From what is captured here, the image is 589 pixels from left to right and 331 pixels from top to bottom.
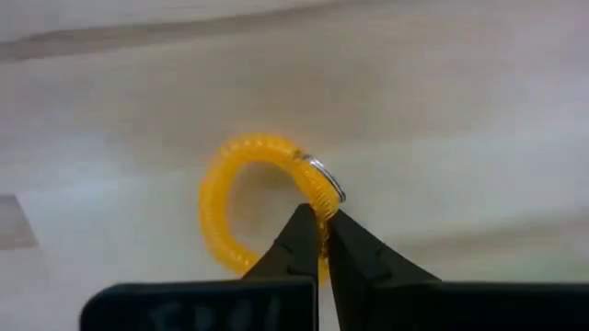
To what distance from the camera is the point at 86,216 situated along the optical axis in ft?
0.451

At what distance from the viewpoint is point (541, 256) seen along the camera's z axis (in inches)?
7.07

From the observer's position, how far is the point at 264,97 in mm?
132

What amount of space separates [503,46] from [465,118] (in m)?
0.036

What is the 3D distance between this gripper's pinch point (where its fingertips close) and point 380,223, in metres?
0.060

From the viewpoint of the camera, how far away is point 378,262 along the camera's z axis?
6.6 cm

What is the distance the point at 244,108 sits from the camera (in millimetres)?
132

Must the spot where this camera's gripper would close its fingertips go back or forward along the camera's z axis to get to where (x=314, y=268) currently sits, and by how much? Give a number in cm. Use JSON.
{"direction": "back", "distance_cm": 4.5}

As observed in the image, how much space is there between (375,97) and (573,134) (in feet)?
0.374

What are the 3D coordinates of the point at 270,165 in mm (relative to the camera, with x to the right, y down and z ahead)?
(-13, -1, 139)

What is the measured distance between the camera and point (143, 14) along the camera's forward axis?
4.61 inches

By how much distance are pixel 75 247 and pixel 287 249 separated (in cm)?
12.6

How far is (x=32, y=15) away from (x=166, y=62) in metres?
0.050

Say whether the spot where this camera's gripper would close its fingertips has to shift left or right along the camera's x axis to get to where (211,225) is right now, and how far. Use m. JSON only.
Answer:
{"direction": "left", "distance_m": 0.048}

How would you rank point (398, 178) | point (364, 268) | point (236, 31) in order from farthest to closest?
point (398, 178)
point (236, 31)
point (364, 268)

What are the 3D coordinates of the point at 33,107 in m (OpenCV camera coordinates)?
(-0.109, -0.025, 0.122)

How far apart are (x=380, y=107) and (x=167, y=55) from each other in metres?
0.096

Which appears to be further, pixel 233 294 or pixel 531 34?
pixel 531 34

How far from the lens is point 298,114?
0.136 m

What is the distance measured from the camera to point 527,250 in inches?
6.95

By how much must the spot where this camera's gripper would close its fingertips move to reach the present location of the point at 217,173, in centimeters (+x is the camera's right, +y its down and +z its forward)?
(-4.4, -1.7, 1.9)

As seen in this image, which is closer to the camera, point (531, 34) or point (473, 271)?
point (531, 34)

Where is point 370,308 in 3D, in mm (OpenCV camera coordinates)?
(15, 28, 60)

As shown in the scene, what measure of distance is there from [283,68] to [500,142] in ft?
0.385

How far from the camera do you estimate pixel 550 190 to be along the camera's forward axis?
0.166 metres

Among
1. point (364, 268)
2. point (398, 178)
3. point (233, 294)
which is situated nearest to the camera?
point (233, 294)

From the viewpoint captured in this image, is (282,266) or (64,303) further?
(64,303)
